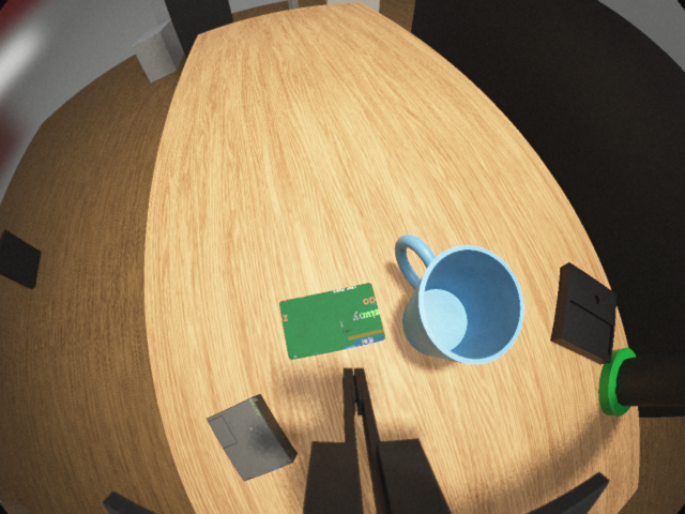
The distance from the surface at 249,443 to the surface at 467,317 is 8.5 inches.
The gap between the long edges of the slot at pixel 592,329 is 1.5 inches.
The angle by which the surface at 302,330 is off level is 0°.
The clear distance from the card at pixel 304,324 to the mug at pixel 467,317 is 0.7 inches.
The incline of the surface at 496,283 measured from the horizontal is 85°.
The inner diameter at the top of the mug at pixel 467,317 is 2.8 inches.
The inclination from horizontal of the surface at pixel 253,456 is 0°.
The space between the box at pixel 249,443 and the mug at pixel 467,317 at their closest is 5.2 inches.
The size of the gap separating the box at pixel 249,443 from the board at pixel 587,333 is 10.7 inches.
